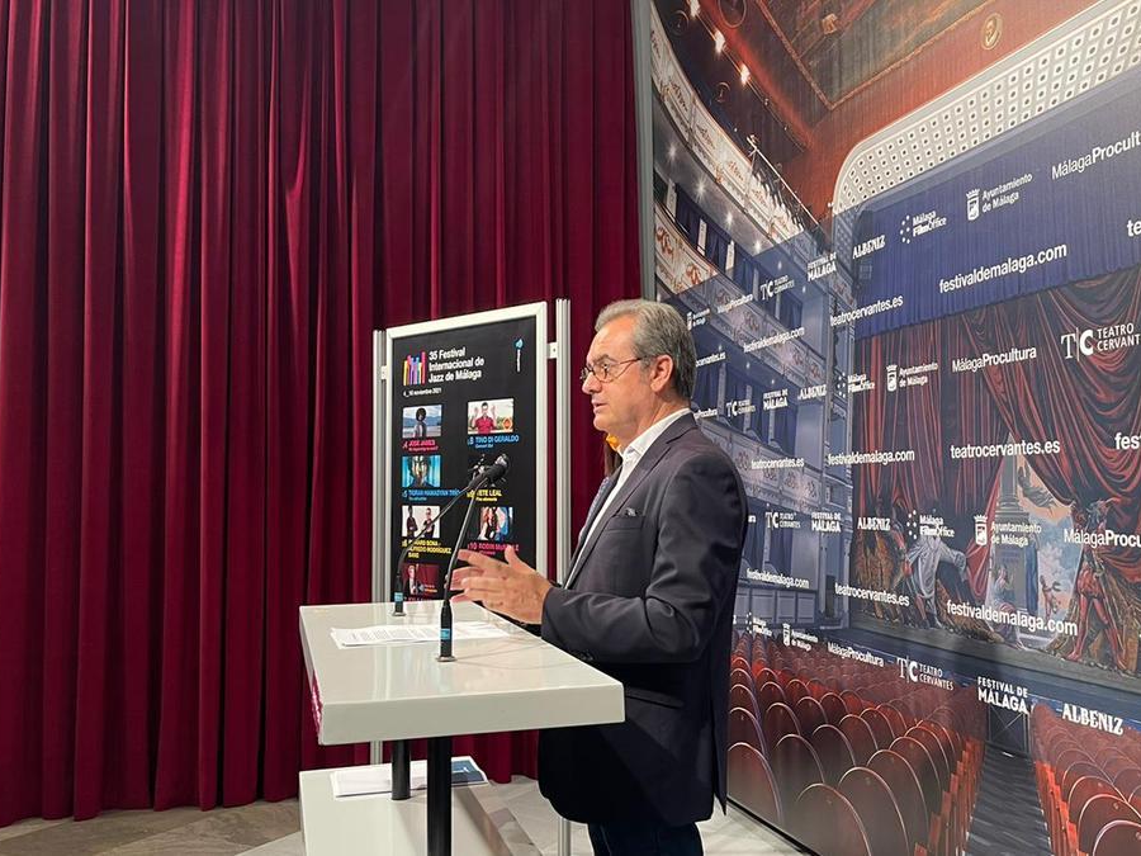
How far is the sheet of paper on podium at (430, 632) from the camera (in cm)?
160.4
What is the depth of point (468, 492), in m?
1.79
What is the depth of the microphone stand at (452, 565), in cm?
139.1
